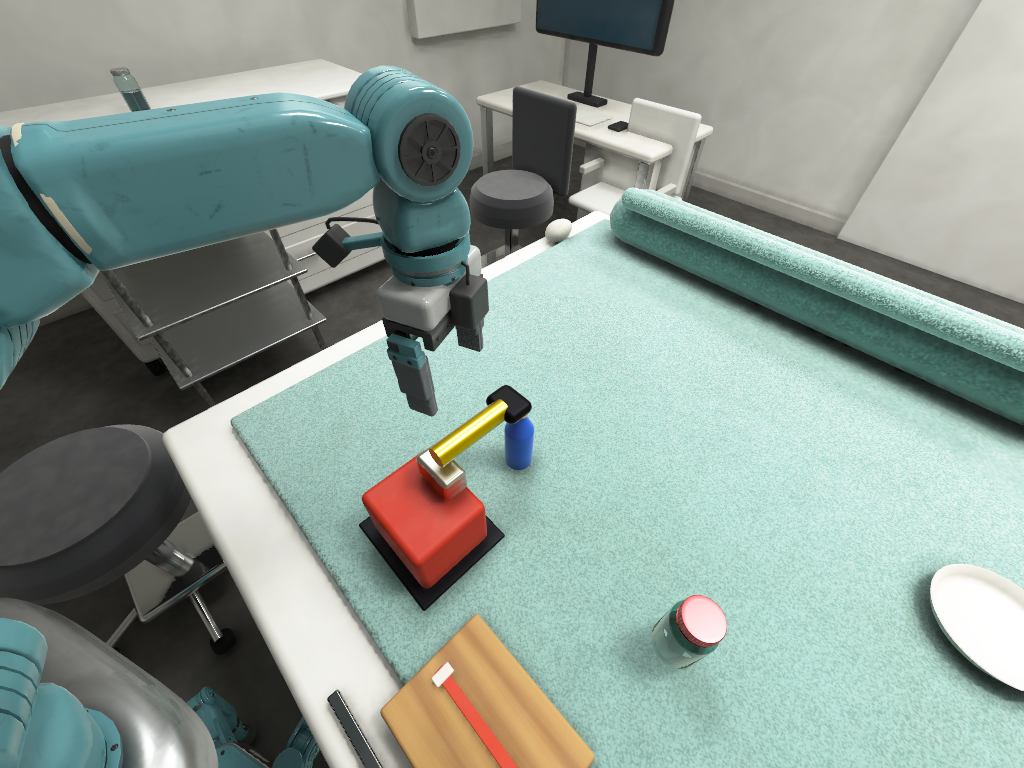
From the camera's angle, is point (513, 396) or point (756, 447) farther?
point (756, 447)

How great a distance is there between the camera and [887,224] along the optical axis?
277.6 cm

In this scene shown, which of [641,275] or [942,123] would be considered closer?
[641,275]

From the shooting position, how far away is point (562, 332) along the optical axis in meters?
1.151

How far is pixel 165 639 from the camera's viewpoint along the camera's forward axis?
4.398ft

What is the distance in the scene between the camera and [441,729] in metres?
0.581

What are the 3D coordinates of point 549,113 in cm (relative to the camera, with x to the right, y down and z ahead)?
(17.7, -127.5, 203.6)

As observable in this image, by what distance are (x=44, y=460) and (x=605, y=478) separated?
1368 millimetres

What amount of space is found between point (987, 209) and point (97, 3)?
4597mm

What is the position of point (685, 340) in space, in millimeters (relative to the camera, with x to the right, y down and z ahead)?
(455, -114, 1133)

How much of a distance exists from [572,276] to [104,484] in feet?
4.351

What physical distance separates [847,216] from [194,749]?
396.8cm

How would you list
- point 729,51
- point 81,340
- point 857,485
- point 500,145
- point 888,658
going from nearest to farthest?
point 888,658, point 857,485, point 81,340, point 729,51, point 500,145

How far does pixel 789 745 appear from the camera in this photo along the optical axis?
584 millimetres

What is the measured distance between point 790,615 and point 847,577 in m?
0.136

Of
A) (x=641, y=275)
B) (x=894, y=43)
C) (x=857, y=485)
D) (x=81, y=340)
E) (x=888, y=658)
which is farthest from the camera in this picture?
(x=894, y=43)

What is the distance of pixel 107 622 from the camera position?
137.1 cm

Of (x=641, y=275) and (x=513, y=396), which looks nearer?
(x=513, y=396)

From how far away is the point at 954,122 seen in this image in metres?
2.352

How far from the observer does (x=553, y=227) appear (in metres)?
1.453

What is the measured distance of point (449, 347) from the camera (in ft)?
3.636

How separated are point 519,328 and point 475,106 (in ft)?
10.423

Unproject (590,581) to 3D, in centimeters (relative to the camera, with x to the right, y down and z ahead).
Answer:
(13.2, 33.1, 72.5)
